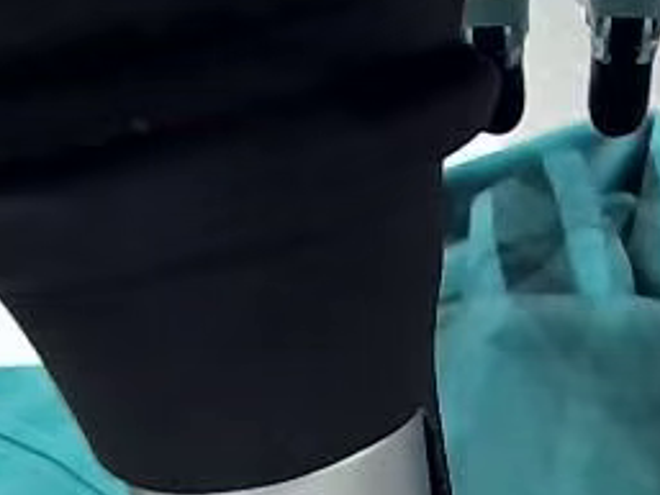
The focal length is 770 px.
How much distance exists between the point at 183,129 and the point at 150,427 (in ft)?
0.085

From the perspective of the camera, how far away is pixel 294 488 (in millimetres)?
66

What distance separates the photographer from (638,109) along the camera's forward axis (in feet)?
0.524

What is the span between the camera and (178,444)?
0.212 feet

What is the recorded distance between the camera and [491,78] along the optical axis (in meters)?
0.061

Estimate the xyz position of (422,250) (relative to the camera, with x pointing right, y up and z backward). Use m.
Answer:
(0.007, 0.000, -0.062)

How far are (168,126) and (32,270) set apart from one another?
0.56 inches

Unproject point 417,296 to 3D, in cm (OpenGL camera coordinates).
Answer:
(0.7, -0.4, -6.3)

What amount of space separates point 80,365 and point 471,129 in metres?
0.035

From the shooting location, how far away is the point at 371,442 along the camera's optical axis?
0.066m

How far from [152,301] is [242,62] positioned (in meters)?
0.019

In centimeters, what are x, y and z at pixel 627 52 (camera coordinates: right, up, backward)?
(5.5, 3.7, -13.9)

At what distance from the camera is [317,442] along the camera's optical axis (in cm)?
6.4

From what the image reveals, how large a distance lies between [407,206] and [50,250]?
0.94 inches

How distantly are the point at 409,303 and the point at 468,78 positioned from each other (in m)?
0.018

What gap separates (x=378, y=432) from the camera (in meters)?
0.066

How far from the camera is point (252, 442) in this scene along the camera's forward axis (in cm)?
6.4

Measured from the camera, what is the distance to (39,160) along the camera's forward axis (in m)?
0.053
